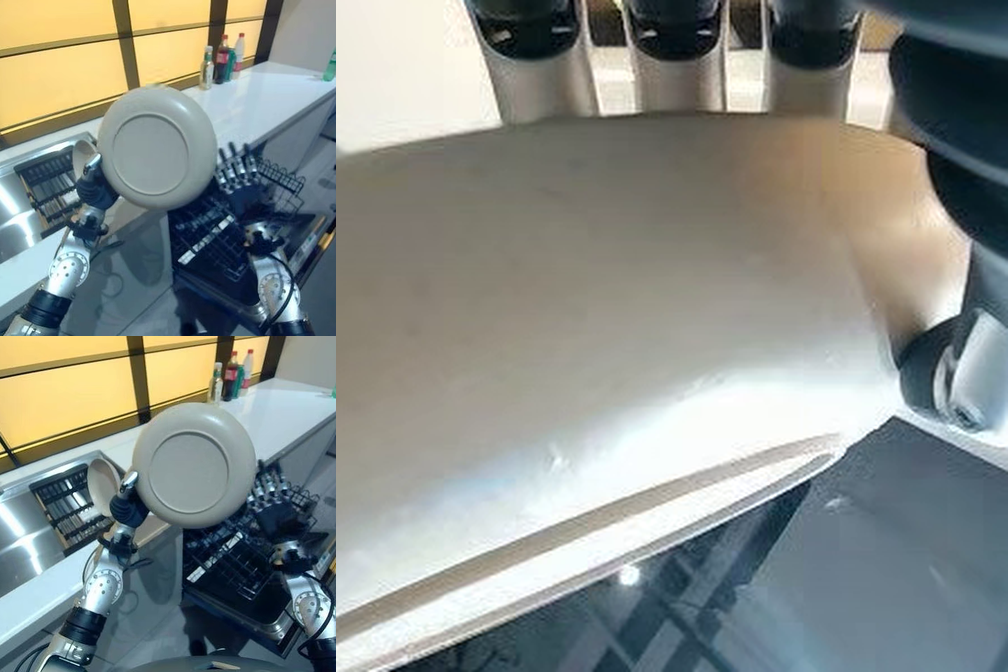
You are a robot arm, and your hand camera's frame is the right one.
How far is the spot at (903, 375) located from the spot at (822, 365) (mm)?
about 18mm
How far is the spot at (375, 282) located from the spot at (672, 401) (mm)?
about 35mm
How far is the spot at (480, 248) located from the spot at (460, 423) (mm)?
about 19mm
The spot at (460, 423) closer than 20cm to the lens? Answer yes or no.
yes
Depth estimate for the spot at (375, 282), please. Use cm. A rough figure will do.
about 8cm
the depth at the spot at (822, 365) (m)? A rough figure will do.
about 0.10m
